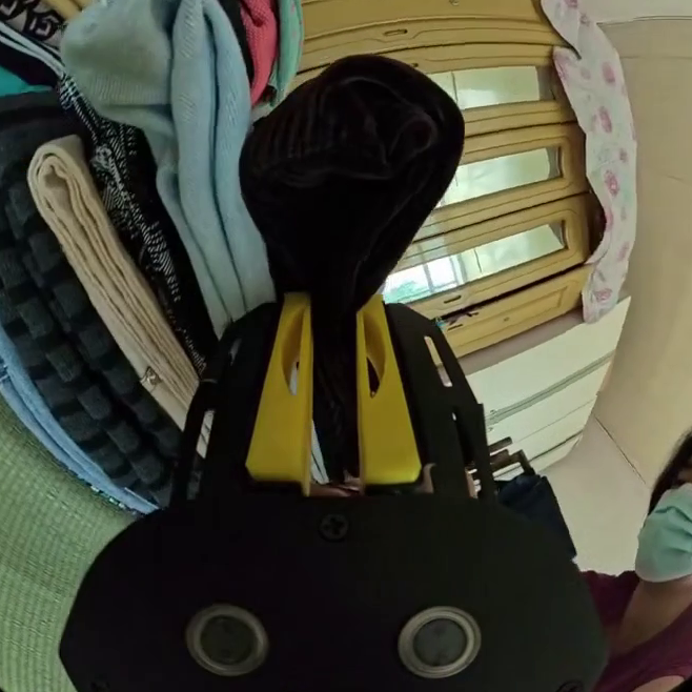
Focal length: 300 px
| the spot at pixel [489, 129] distance from viewpoint | 105 centimeters |
| farther from lens, the spot at pixel [411, 299] or the spot at pixel [308, 60] | the spot at pixel [411, 299] |
| camera range to the spot at pixel [397, 427] | 8 centimeters |
| depth of the spot at pixel [127, 297] | 13 centimeters |
